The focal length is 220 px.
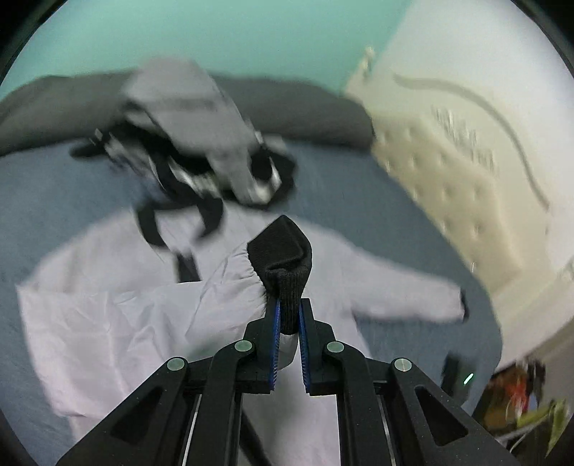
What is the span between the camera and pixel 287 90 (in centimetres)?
68.2

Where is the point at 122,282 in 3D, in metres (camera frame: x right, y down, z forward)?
(-0.235, 0.056, 0.245)

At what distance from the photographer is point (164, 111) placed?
0.27m

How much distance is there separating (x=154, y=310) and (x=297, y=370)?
0.689 ft

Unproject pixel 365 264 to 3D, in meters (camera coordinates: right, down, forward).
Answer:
(0.169, 0.046, 0.464)

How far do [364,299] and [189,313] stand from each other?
1.022ft

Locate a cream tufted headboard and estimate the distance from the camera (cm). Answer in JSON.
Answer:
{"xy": [448, 153], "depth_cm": 63.4}

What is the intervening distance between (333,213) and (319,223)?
72 mm

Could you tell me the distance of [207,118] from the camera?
0.33 metres

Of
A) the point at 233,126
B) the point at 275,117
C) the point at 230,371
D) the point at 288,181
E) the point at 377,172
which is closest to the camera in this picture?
the point at 230,371

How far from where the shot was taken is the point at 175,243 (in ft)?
1.08

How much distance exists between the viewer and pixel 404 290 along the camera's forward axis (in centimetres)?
43.0

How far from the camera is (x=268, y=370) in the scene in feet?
0.23

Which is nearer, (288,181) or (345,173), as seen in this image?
(288,181)

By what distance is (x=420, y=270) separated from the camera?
520 millimetres

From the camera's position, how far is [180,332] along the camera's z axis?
0.25 meters

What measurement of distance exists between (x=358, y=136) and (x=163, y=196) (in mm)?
833

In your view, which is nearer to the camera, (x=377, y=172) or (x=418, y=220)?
(x=418, y=220)
